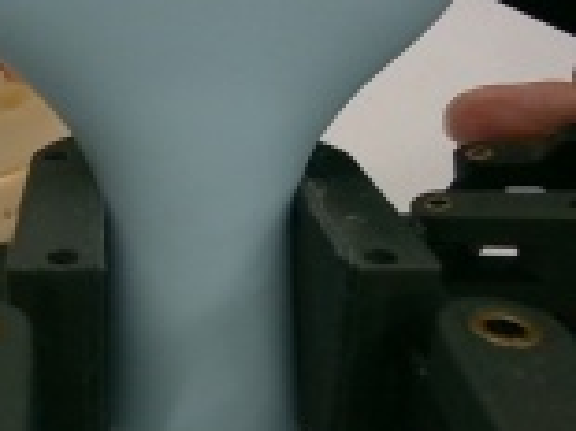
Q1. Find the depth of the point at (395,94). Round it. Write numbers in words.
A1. Seventeen inches.

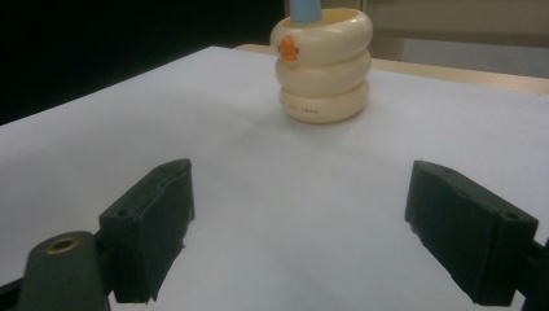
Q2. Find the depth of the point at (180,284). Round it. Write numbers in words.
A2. Seven inches.

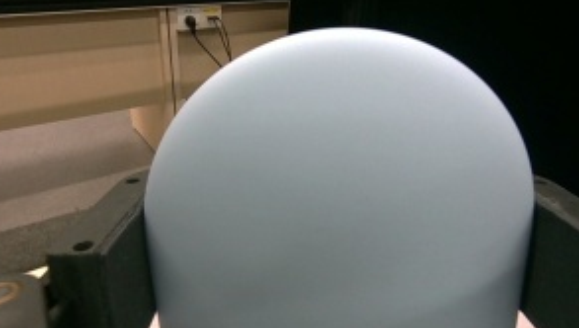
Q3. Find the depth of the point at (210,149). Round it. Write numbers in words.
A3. Three inches.

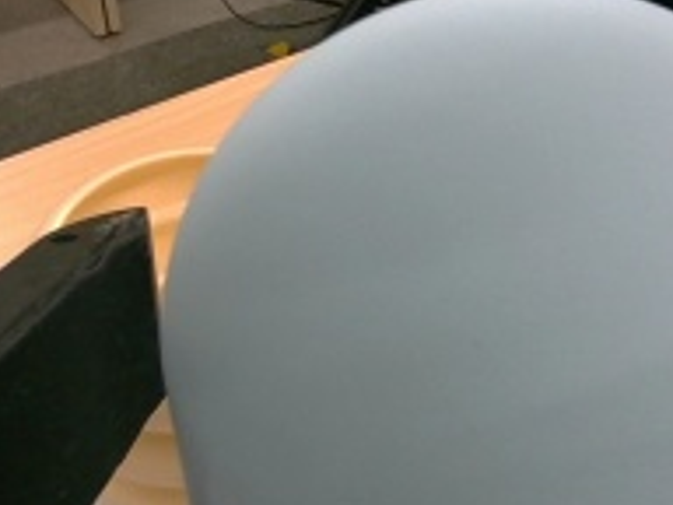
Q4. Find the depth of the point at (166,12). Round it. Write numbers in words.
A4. Seventy-four inches.

